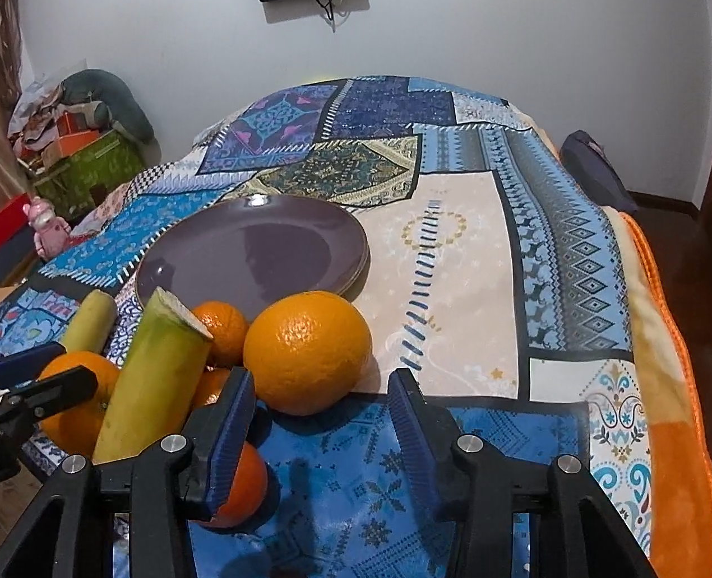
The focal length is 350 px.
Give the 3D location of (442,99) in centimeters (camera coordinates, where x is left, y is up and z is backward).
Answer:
(-15.4, 32.2, -51.9)

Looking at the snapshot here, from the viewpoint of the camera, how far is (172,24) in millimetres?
1031

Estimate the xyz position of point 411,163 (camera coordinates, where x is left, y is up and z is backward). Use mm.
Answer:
(-73, 160, -423)

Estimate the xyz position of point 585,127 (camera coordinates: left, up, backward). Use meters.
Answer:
(-1.060, 0.720, -1.192)

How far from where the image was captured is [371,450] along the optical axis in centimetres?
15.7

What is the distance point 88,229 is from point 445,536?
111.0 cm

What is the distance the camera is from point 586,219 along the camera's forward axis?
0.22 m

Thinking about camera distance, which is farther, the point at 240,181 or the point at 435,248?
the point at 240,181

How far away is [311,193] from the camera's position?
0.39 metres

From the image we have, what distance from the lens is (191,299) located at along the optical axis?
0.25 m

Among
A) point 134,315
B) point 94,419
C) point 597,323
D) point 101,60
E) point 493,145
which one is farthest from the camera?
point 101,60

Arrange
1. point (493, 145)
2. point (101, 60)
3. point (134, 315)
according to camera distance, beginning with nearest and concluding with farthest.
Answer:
point (134, 315) → point (493, 145) → point (101, 60)

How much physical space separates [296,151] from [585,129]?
1.43m

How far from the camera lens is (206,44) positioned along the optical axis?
1112 mm

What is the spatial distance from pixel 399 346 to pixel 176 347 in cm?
12.5

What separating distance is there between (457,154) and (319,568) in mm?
451

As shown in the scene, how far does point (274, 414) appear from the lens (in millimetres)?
178

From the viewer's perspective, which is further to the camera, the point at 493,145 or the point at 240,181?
the point at 240,181

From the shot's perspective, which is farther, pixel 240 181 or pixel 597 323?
pixel 240 181

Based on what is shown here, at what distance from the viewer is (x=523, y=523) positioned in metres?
0.12

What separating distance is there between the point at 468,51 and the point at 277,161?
3.627ft

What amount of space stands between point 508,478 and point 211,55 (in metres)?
1.64

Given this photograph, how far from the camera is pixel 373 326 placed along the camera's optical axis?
221mm
